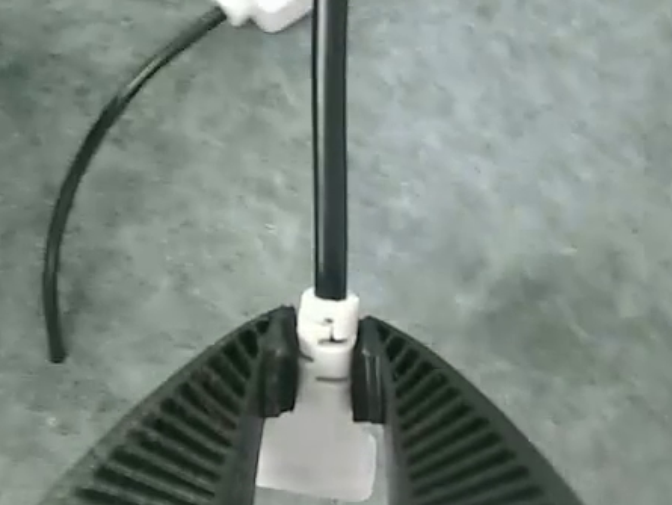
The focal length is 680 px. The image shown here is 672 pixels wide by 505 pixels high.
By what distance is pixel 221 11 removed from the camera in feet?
0.71

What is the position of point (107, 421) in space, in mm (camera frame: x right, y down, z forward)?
(-72, 53, 222)

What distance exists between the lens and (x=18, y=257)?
0.727 ft

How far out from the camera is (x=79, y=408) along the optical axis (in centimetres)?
22.2

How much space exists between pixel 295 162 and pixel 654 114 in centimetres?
13.0

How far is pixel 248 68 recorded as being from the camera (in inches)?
8.98

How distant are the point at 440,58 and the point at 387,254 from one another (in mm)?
71

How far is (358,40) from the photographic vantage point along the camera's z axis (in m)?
0.23

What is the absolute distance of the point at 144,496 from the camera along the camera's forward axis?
0.09m

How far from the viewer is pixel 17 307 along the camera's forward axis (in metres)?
0.22

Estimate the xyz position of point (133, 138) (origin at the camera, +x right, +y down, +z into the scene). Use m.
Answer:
(-0.066, -0.037, 0.225)

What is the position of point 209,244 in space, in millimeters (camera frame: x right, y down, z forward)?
(-42, -3, 226)

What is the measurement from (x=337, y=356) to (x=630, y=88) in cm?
17.4

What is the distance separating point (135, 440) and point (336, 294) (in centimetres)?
4.5

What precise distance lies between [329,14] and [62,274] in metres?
0.14

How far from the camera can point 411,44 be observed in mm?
234

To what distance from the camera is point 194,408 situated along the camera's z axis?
0.331 ft

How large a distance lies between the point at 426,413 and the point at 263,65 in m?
0.16
